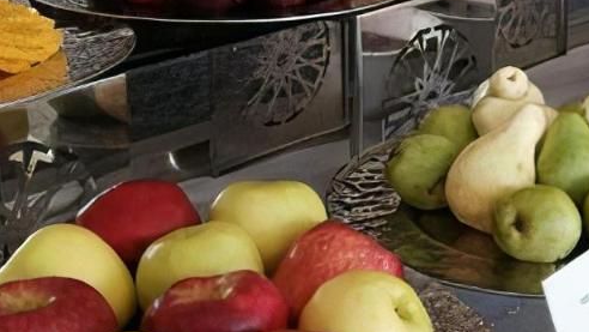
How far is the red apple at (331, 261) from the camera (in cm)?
49.8
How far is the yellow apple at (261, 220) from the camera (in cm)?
55.0
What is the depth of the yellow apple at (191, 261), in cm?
49.7
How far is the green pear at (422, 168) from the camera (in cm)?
65.8
